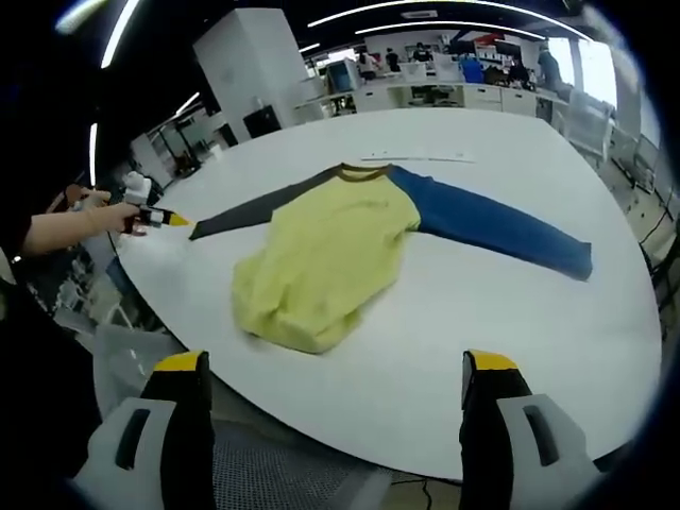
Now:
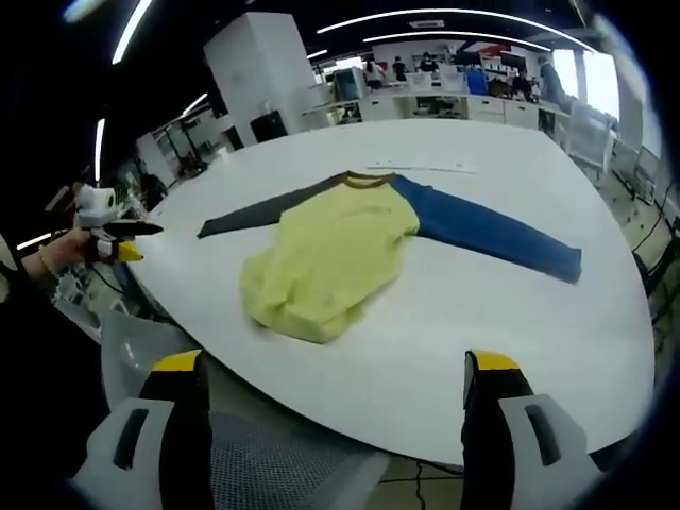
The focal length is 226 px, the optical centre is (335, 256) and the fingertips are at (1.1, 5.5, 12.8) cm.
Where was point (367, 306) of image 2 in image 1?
[365, 312]
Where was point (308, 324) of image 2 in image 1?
[301, 334]
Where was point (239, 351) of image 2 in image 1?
[231, 361]
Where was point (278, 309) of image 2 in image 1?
[270, 318]
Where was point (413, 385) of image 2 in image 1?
[414, 396]
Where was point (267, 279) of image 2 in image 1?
[257, 285]
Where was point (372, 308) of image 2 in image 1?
[370, 313]
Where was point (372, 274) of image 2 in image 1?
[369, 276]
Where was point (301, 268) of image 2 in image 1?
[293, 271]
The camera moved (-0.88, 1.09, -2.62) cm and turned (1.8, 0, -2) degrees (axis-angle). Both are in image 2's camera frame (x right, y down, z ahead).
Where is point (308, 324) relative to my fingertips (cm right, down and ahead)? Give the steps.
In image 1: (301, 334)
Lens distortion: small
With the camera's turn undone = (301, 334) rotated by (-1.8, 0, 2) degrees = (298, 341)
Shift in y = 341 − 324 = 17 px
Pixels from centre = 341 − 256 = 85 px
Depth = (focal length × move down − pixels from centre × move ahead) / shift = (226 × 1.09 − 85 × (-2.62)) / 17 = (246.34 − (-222.7)) / 17 = 469.04 / 17 = 27.6 cm
Right of the camera ≈ -3.4 cm
Down from the camera ≈ 8.7 cm
Offset = (right, down, depth) − fingertips = (-3.4, 8.7, 27.6) − (1.1, 5.5, 12.8) = (-4.5, 3.2, 14.8) cm
If I closed now, would that point be between the fingertips? no
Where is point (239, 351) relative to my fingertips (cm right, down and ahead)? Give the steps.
In image 1: (231, 361)
Lens distortion: too large to triangulate
Depth ≈ 28.6 cm
Right of the camera ≈ -14.0 cm
Down from the camera ≈ 13.8 cm
Offset = (right, down, depth) − fingertips = (-14.0, 13.8, 28.6) − (1.1, 5.5, 12.8) = (-15.1, 8.3, 15.8) cm
If I closed now, would that point be between the fingertips? no
